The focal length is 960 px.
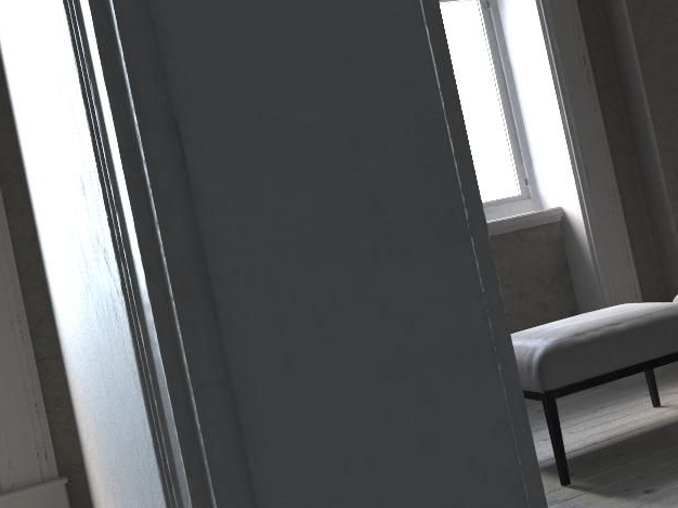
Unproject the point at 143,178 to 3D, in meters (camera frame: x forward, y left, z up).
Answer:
(0.60, 0.12, 0.05)

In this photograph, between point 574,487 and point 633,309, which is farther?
point 633,309

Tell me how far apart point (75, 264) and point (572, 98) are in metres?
3.25

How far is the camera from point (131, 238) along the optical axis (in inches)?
26.7

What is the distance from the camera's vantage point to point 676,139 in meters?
4.45

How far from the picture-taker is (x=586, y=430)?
3.82 metres

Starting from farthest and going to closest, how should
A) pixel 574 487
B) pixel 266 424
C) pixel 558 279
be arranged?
pixel 558 279, pixel 574 487, pixel 266 424

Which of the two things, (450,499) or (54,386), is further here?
(54,386)

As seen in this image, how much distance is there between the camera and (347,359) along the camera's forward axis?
59cm

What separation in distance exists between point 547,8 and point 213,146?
4.20 meters

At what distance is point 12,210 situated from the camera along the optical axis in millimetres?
3747

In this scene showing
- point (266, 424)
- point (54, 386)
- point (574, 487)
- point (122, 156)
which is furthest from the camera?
point (54, 386)

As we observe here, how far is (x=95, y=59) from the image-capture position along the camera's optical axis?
672 millimetres

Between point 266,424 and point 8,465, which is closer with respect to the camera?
point 266,424

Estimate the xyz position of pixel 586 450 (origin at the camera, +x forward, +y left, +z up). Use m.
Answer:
(3.54, -0.92, -0.73)

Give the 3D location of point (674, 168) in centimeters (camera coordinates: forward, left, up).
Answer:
(443, -160, 41)

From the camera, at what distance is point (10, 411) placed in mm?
3679

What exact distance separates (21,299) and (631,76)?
2.88m

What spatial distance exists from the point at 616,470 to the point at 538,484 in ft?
8.96

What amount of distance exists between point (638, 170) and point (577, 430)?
1.43 m

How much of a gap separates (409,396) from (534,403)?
13.5ft

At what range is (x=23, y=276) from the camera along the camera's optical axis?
3.75 metres

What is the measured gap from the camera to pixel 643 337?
3.28m
